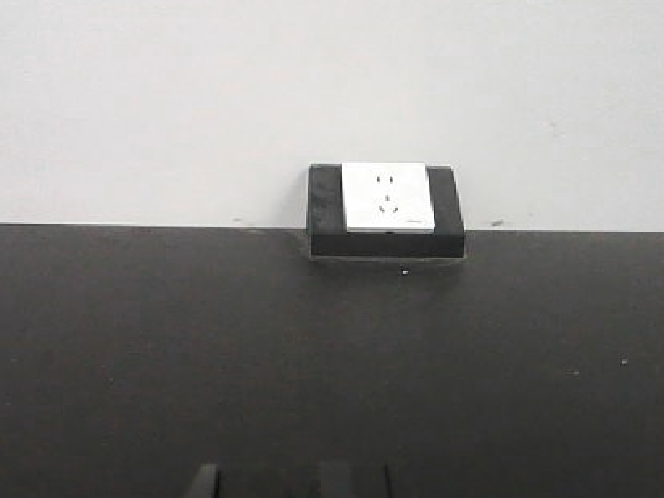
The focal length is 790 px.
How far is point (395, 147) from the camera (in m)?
0.80
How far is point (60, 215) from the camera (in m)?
0.81
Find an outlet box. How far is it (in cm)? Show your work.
Position in the image: (387, 195)
Edges: (344, 197), (431, 197)
Apparent size = 431 - 344 = 87 px
Actual size ≈ 8.4 cm
Depth = focal length × actual size / apparent size = 790 × 8.4 / 87 = 76.3 cm
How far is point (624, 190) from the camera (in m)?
0.83
